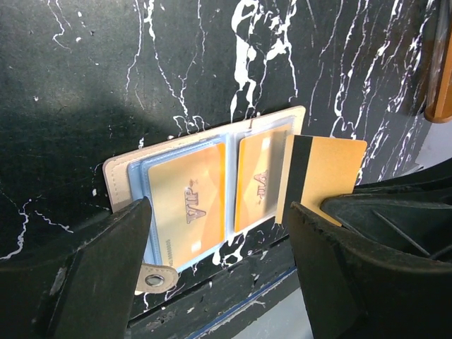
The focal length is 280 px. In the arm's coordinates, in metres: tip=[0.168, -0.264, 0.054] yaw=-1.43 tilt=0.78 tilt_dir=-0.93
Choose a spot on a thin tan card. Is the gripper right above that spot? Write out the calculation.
Thin tan card: pixel (187, 183)
Spot straight below the gripper: (186, 183)
Offset right in the picture ≈ 0.001 m
Offset up in the picture ≈ 0.000 m
Picture right, in the arm's axes = (cos(yaw), sin(yaw)) = (cos(-1.43), sin(-1.43)) = (0.140, -0.990)
Picture up, in the arm's axes = (-sin(yaw), cos(yaw)) = (0.990, 0.140)
Move = offset right · picture right + offset up · picture up = 0.001 · (0.140, -0.990) + 0.000 · (0.990, 0.140) = (0.000, -0.001) m
New position = tip + move = (0.168, -0.264) + (0.000, -0.001) = (0.168, -0.265) m
Length of the move = √(0.000² + (-0.001)²) = 0.001 m
Lined up (within 0.02 m)? 0.001 < 0.02, so yes
